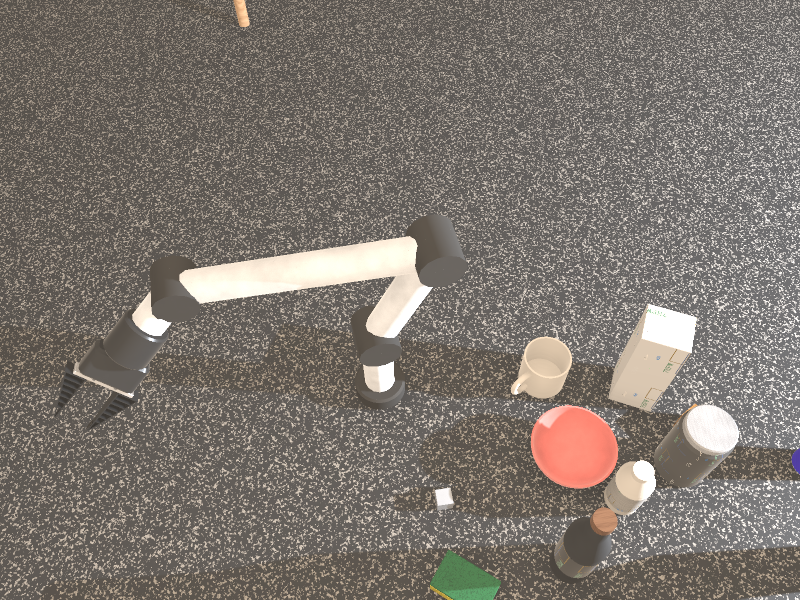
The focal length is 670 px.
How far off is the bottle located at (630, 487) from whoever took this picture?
988 mm.
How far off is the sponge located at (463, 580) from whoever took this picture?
985 mm.
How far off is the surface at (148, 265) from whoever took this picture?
1355 mm.
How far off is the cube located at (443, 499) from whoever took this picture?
1056 mm.
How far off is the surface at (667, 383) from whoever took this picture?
1072 mm.
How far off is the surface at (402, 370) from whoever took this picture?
1178 mm.
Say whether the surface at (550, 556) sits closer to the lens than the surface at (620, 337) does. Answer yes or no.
Yes.
